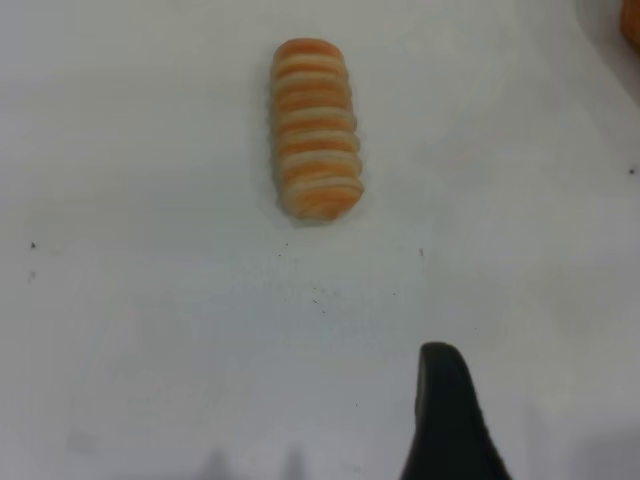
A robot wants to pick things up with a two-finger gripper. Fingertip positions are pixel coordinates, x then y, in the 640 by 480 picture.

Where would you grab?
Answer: [[259, 134], [365, 137]]

